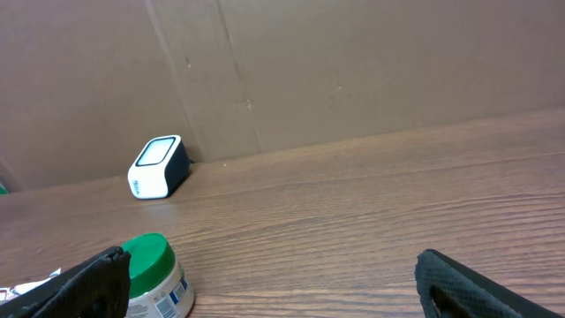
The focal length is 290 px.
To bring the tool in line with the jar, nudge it left.
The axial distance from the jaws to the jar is 12 cm.
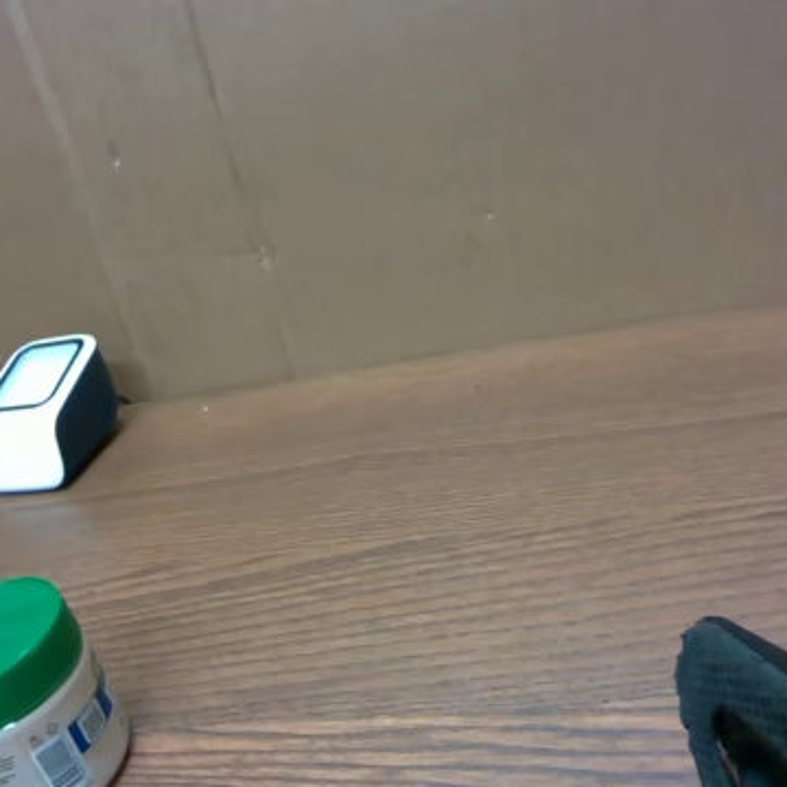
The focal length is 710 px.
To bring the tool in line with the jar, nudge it left.
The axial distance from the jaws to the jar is 12 cm.
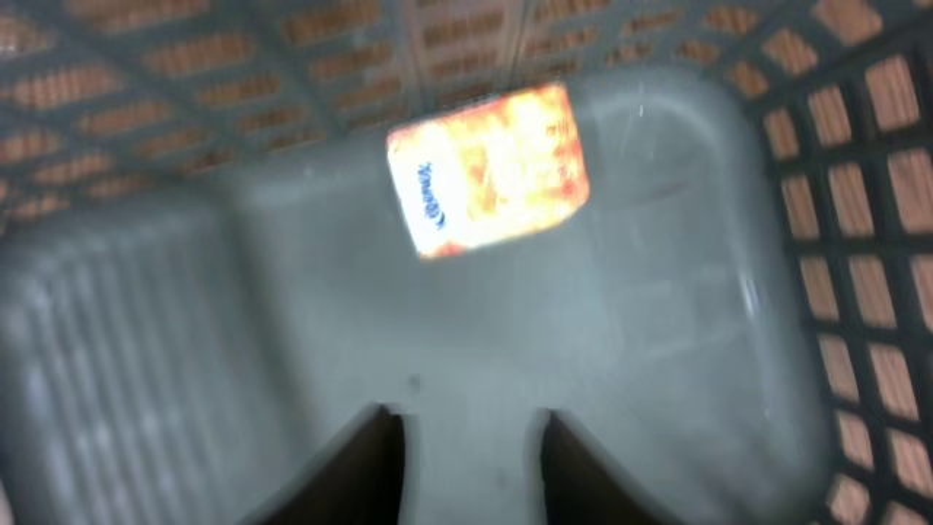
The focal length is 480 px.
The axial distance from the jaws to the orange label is 12 cm.
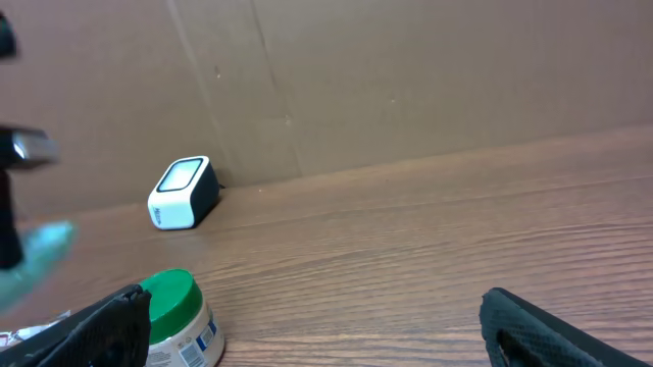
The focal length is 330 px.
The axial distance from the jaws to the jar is 12 cm.
